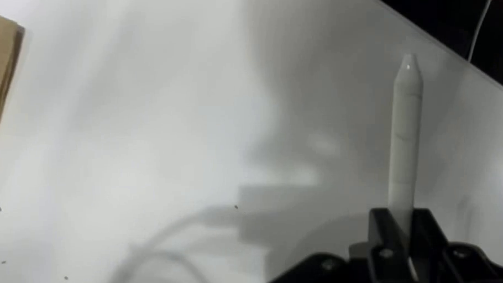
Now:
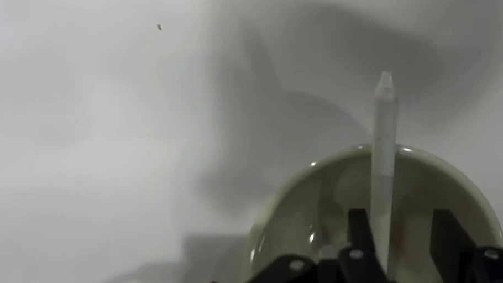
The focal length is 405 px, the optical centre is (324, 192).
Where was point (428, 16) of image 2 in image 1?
[424, 126]
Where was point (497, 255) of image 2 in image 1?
on the gripper
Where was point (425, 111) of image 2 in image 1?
[443, 194]
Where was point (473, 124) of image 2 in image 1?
[482, 191]
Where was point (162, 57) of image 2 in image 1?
[245, 225]
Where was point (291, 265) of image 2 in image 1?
on the gripper
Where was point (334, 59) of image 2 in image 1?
[365, 183]
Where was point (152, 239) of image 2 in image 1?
out of view
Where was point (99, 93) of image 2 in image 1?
[211, 264]
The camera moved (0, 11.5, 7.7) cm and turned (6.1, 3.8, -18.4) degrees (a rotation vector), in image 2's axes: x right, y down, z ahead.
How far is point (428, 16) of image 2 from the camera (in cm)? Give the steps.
In image 1: (424, 126)
Lens distortion: small
With the camera's turn undone = (424, 126) rotated by (-6.1, -3.8, 18.4) degrees = (404, 199)
Parallax in y = 199 − 16 = 183 px
Pixels from centre = 199 − 192 = 7 px
Depth = (focal length × move down − pixels from centre × move ahead) ÷ parallax = (405 × 11.5 − 7 × 7.7) ÷ 183 = (4657.5 − 53.9) ÷ 183 = 4603.6 ÷ 183 = 25.2 cm
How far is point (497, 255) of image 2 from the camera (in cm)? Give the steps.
In image 1: it moves with the camera, so can't triangulate
Depth ≈ 12.6 cm
